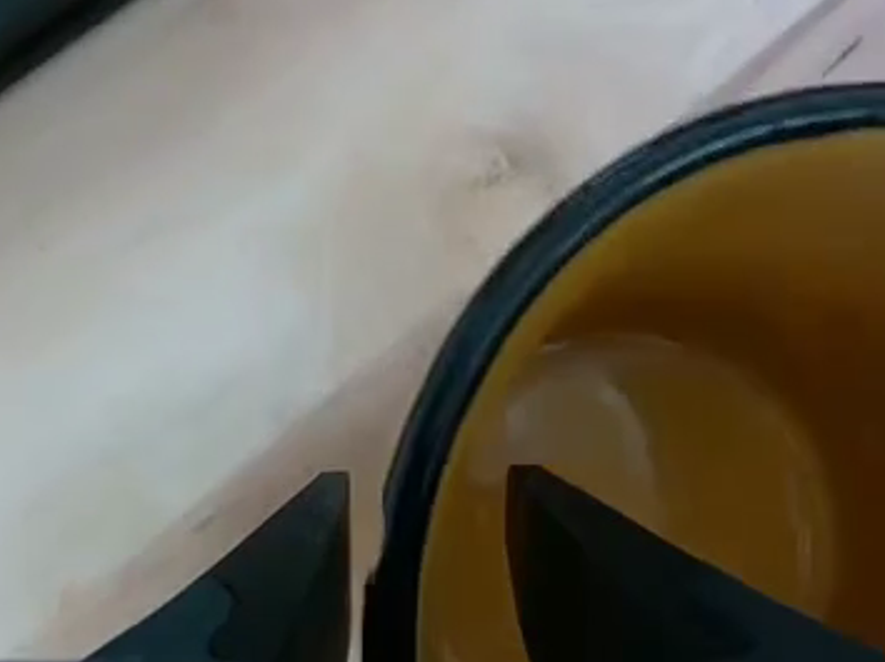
Prompt: Where does the amber mug seen at (801, 338) sit laterally compared with the fingertips (cm)?
Response: 6.3 centimeters to the right, roughly.

Prompt: What is the remaining forward travel for the fingers to reach the amber mug seen at (801, 338) (cm)?
Response: 2.8 centimeters or so.

Prompt: Relative to the claw's center line in the wrist camera, how far up or down is the amber mug seen at (801, 338) (cm)?
Response: That's 1.4 centimeters up, gripper frame.

